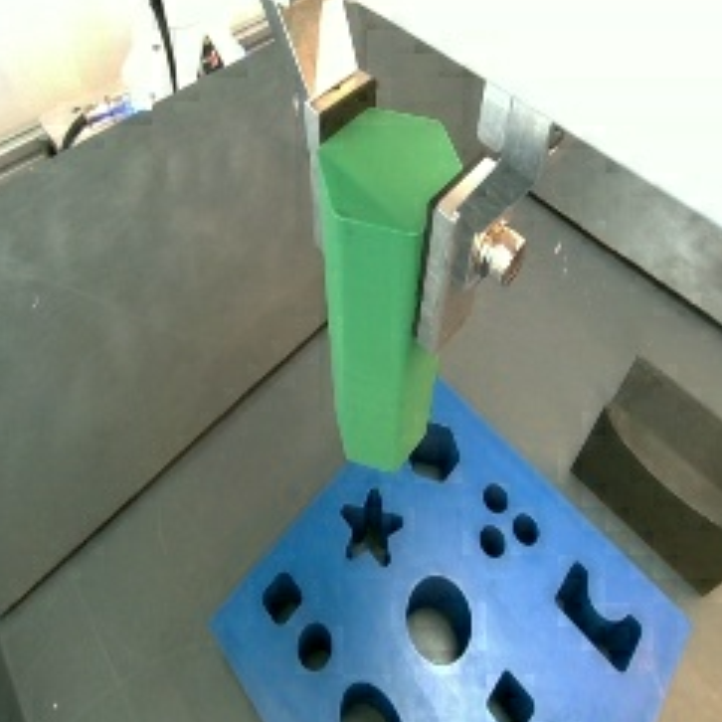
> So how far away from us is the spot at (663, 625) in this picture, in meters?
0.308 m.
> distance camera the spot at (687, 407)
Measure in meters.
0.382 m.
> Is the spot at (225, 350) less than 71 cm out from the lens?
Yep.
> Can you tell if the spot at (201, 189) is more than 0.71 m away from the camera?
Nope.
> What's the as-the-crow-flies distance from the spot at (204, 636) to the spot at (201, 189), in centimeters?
28.2 cm.
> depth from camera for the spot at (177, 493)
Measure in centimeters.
40.5 cm.
